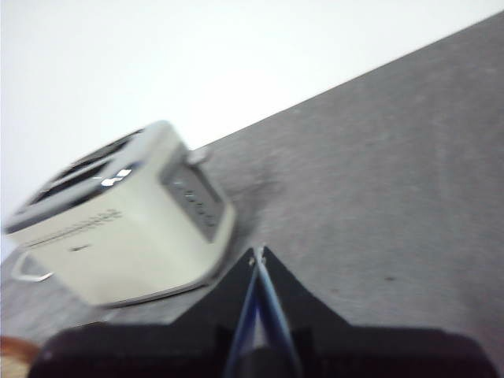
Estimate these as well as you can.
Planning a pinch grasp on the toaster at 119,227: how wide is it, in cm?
About 24.7 centimetres.
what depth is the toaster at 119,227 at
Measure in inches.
About 15.2 inches.
